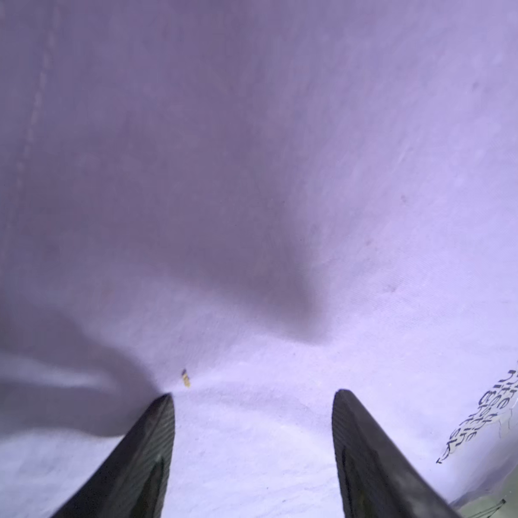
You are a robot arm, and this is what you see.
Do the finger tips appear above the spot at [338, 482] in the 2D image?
Yes.
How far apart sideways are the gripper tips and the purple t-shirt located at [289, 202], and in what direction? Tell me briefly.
About 0.4 inches right.
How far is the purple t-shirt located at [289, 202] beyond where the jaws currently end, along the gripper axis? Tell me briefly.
Approx. 0.3 inches.
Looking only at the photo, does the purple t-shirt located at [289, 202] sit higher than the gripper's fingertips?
Yes.
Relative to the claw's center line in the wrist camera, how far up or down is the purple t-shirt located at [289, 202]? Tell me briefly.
Roughly 2.5 inches up.
